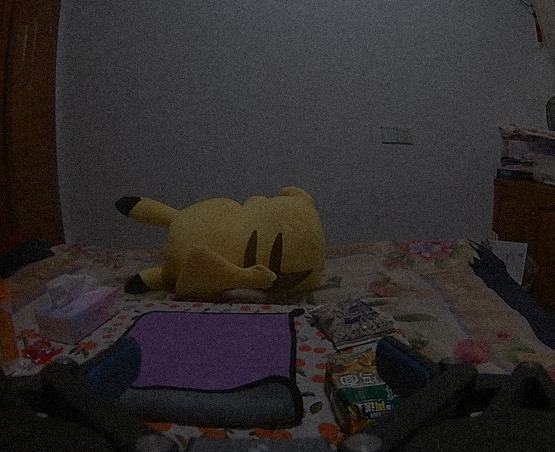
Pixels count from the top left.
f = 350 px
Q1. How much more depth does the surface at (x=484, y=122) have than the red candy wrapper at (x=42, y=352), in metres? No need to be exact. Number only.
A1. 1.3

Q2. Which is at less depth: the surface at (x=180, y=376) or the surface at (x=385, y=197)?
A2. surface at (x=180, y=376)

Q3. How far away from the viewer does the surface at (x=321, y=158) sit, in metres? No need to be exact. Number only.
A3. 1.9

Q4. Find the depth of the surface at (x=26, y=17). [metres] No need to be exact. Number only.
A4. 1.5

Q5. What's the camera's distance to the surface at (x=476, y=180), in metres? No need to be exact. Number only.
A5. 1.8

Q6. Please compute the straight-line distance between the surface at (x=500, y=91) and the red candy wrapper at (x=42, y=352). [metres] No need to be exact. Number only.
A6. 2.3

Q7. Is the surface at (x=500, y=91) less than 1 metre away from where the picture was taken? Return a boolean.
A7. false

